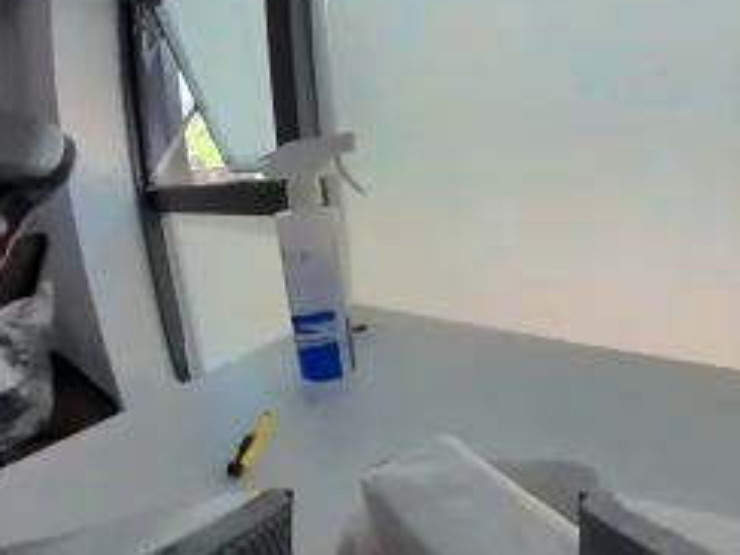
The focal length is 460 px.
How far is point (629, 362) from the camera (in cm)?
47.0
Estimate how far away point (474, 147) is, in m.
0.876
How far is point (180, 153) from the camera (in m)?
1.585
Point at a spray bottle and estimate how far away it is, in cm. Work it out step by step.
Position in the image: (307, 225)
Opposite edges: (306, 142), (345, 378)
Apparent span = √((345 - 306)² + (378 - 142)²) = 239 px
Physical span ≈ 22.8 cm
Depth = focal length × physical span / apparent span = 460 × 22.8 / 239 = 43.9 cm
